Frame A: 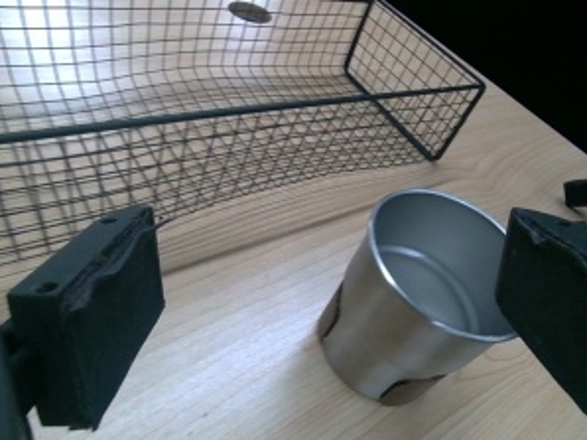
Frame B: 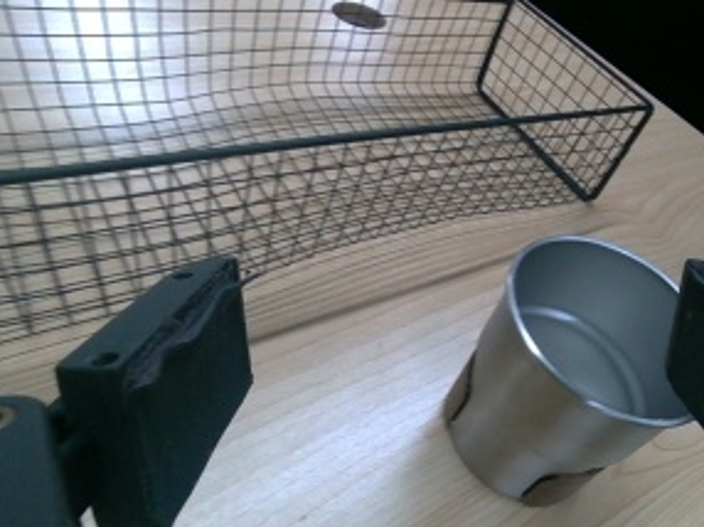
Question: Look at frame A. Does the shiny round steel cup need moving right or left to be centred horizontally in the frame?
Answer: left

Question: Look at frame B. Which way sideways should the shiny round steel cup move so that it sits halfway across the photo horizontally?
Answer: left

